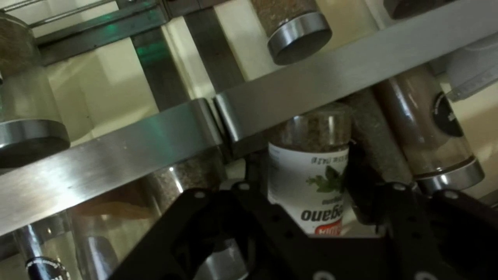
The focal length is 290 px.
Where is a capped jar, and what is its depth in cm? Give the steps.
Location: (431, 128)
Endpoints: (399, 147), (457, 119)
Size in pixels = √((457 - 399)² + (147 - 119)²) = 64 px
True size ≈ 3.9 cm
Depth = focal length × true size / size in pixels = 290 × 3.9 / 64 = 17.7 cm
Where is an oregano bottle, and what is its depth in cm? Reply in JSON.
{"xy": [307, 190], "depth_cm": 14.6}
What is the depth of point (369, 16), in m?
0.242
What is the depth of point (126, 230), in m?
0.152
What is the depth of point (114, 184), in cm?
12.5
